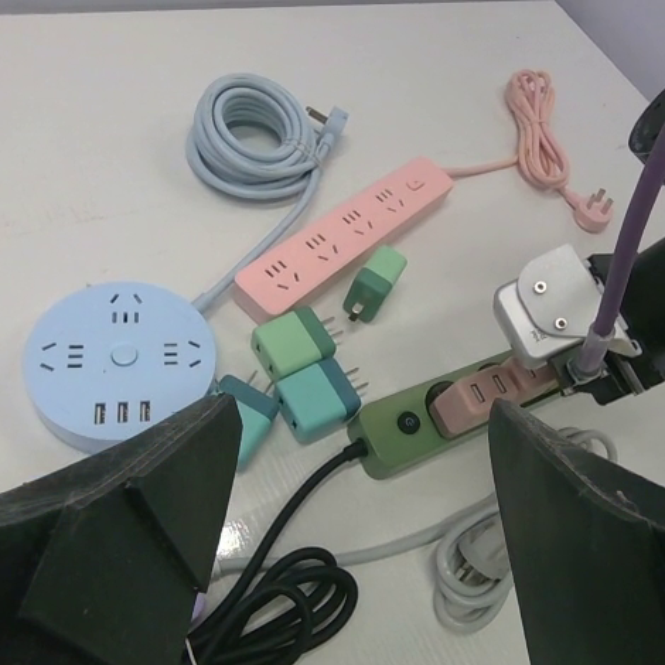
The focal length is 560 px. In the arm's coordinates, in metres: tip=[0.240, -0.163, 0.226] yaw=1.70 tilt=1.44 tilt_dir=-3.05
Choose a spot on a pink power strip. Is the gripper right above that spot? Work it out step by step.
Pink power strip: pixel (280, 279)
Where the gripper would land: (265, 548)
Error right in the image ≈ -0.013 m, ignoring height (the point only appears right of the landing spot because of the viewpoint)
Error up in the image ≈ 0.180 m
Image right, in the arm's axes = (cos(yaw), sin(yaw)) = (cos(1.70), sin(1.70)) = (-0.129, 0.992)
Image up, in the arm's axes = (-sin(yaw), cos(yaw)) = (-0.992, -0.129)
Move = error right × image right + error up × image up = -0.013 × (-0.129, 0.992) + 0.180 × (-0.992, -0.129) = (-0.177, -0.036) m
Goal = tip + move = (0.240, -0.163) + (-0.177, -0.036) = (0.063, -0.199) m
Distance to move = √((-0.177)² + (-0.036)²) = 0.181 m
Lined up (within 0.02 m)? 0.181 ≥ 0.02, so no
